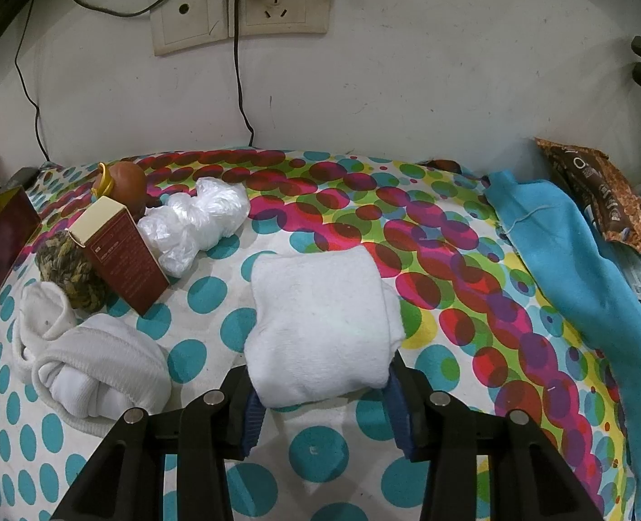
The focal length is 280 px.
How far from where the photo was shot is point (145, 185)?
162mm

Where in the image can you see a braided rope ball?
(70, 270)

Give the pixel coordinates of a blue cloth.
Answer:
(589, 293)

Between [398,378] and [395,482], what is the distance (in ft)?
0.169

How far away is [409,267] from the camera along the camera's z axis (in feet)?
0.529

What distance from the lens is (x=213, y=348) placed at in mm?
125

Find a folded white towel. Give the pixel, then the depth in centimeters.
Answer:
[322,324], 8.8 centimeters

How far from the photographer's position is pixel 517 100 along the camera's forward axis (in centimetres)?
17.8

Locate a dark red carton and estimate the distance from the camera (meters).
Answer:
[122, 256], 0.111 meters

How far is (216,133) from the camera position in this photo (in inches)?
10.07

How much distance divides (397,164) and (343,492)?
25.0cm

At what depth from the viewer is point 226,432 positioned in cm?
6.4

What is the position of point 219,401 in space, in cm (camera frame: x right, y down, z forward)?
(-3.1, 4.2, 7.2)

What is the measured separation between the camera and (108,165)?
0.878 feet

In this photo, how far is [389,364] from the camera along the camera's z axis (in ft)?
0.295

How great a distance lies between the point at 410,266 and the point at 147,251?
149mm

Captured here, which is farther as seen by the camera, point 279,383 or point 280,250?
point 280,250

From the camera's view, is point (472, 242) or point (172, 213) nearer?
point (172, 213)

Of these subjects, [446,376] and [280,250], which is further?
[280,250]

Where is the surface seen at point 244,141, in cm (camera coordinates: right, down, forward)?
(-7.8, -12.2, 26.2)

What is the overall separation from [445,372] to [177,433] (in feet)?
0.384
